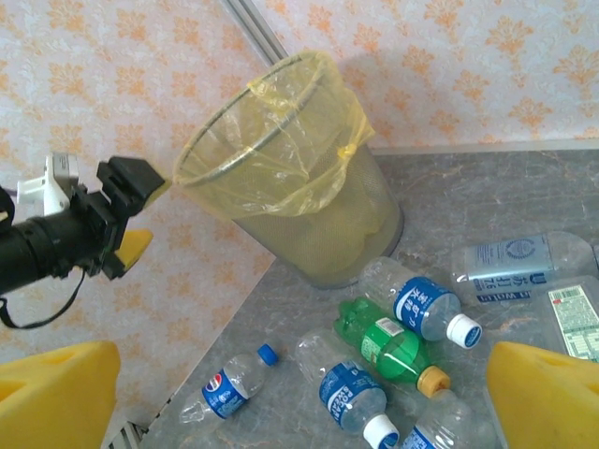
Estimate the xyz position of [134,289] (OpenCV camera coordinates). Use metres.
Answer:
(-0.306, 0.123, 0.659)

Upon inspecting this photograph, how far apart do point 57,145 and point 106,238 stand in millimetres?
304

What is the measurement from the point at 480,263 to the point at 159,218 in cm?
53.6

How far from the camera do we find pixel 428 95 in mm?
631

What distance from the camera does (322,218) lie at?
480 mm

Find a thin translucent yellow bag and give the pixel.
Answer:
(281,178)

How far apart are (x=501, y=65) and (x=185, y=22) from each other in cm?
53.2

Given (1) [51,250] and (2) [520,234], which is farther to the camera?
(2) [520,234]

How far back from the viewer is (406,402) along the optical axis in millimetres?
406

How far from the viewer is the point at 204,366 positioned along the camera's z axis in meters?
0.653

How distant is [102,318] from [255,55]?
581 mm

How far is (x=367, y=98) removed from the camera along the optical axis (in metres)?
0.726

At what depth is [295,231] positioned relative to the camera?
0.495m

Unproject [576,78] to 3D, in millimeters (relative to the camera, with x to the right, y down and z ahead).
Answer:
(351, -185, 467)

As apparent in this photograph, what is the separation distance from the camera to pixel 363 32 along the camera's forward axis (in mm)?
607

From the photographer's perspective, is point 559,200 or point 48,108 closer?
point 559,200

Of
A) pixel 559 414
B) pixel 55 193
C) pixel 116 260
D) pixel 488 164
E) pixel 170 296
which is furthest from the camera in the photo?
pixel 170 296

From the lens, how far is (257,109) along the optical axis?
61.3cm
